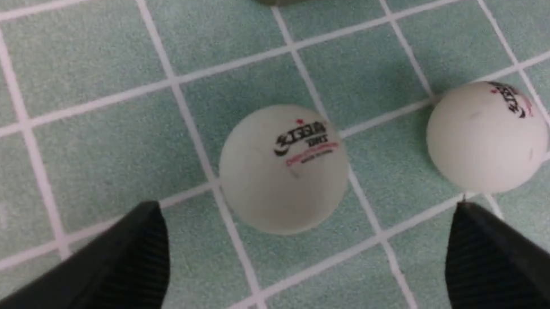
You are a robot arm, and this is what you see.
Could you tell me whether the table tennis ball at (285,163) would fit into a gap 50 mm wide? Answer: Yes.
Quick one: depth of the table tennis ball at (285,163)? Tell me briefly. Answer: Looking through the camera, the table tennis ball at (285,163) is about 140 mm away.
